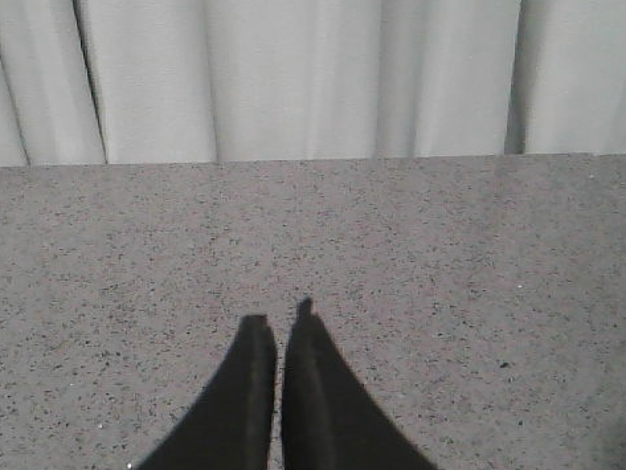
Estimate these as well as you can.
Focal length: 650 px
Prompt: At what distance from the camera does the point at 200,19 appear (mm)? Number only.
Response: 560

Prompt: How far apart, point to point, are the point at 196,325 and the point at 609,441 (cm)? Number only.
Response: 26.1

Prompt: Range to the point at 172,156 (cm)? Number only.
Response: 62.0

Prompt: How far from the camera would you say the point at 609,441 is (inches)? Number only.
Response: 15.7

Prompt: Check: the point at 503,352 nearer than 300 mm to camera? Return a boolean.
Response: False

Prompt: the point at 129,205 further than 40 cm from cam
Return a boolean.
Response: True

